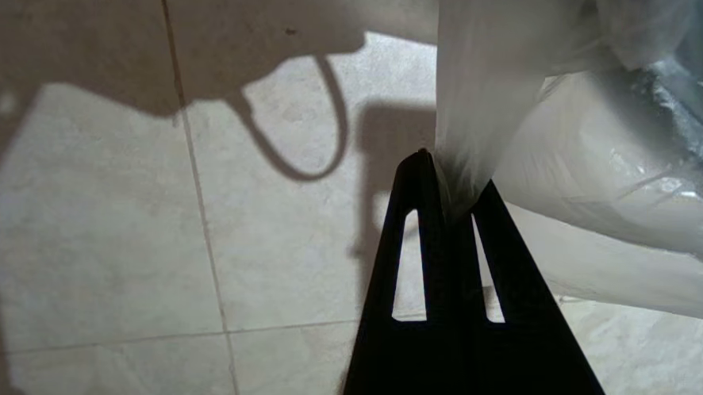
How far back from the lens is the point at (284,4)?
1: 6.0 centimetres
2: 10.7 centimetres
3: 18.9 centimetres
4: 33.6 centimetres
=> 4
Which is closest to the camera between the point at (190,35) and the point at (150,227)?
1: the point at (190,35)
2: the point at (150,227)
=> 1
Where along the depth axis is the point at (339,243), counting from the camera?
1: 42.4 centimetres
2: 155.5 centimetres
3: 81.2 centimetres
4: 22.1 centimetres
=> 1
